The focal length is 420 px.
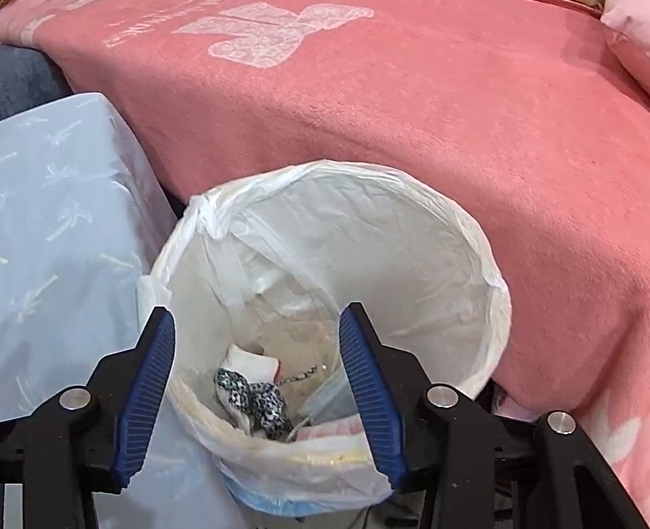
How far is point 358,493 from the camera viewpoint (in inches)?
9.27

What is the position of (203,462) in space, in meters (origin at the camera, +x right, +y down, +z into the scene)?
(-0.064, 0.114, 0.213)

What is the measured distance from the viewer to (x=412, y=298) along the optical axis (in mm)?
398

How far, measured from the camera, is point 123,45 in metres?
0.502

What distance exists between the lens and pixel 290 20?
536 mm

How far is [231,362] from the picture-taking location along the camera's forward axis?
1.318 feet

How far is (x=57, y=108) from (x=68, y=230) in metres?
0.278

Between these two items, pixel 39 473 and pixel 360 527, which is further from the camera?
pixel 360 527

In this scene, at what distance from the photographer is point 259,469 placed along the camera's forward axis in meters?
0.201

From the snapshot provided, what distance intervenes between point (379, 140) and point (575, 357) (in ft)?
0.925

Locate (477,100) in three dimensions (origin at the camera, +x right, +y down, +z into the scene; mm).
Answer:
(165, -164, 396)

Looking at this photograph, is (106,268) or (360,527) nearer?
(106,268)

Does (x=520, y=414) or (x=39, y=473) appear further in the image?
(x=520, y=414)

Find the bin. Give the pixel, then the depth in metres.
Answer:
[390,195], 0.353 metres

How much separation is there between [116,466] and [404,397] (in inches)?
2.36

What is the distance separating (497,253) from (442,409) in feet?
0.978

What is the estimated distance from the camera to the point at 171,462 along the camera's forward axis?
0.678ft

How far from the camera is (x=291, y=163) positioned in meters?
0.439
